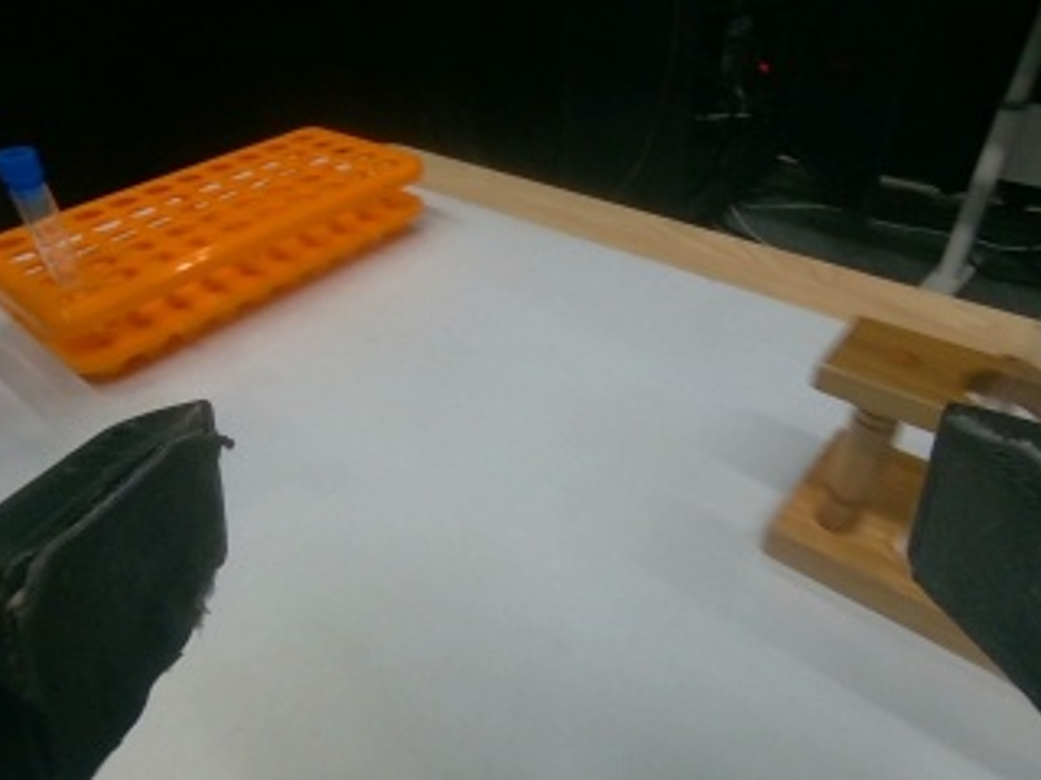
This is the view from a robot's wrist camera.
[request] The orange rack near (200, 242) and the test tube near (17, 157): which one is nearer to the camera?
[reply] test tube
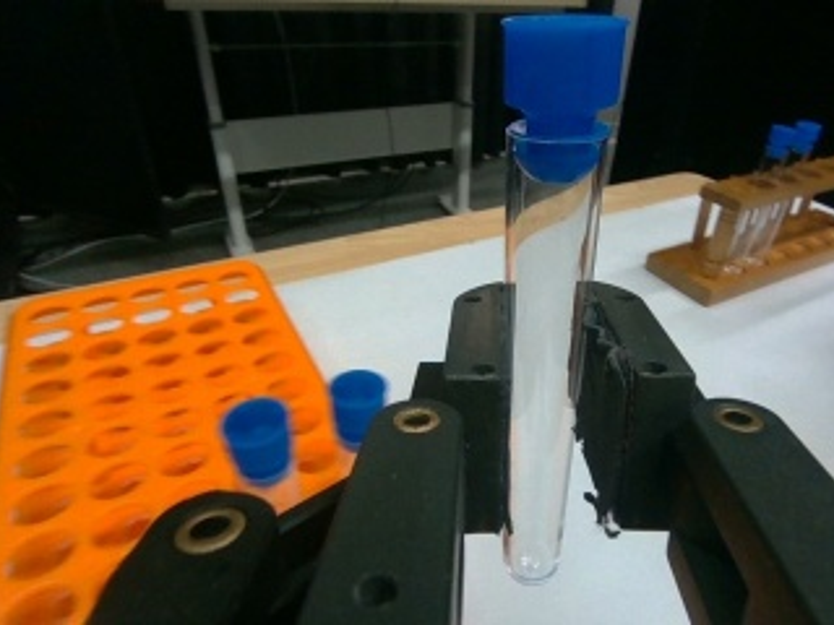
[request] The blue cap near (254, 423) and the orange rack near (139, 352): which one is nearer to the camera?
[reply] blue cap
